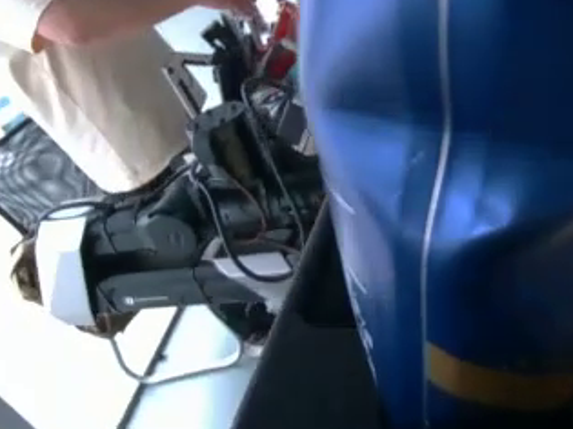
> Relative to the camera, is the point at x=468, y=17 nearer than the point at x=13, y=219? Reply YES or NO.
YES
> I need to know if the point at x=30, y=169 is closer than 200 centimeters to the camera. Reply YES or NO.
YES
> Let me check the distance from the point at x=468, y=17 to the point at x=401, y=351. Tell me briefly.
Estimated: 3.6 centimeters.
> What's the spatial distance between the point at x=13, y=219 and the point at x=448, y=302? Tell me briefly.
approx 165.5 centimeters
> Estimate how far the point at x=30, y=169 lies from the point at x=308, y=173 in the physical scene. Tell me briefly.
~124.2 centimeters
